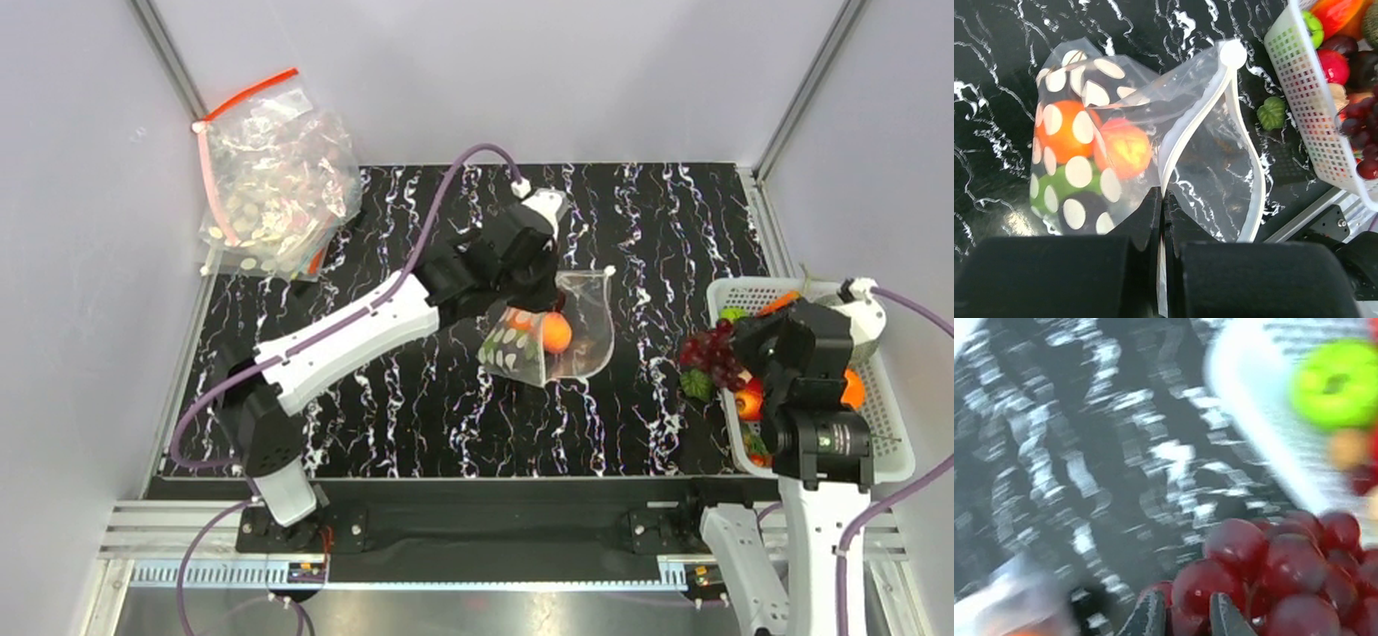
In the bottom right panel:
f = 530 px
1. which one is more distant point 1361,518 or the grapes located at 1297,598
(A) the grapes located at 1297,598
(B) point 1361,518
B
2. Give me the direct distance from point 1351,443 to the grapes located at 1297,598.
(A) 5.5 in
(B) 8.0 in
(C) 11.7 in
B
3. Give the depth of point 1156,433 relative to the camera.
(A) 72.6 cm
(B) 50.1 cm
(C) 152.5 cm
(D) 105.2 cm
B
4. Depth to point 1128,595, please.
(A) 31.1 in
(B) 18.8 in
B
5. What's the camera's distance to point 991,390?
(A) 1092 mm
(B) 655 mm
B
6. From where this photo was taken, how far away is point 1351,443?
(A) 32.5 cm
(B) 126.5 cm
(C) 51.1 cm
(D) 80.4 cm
A
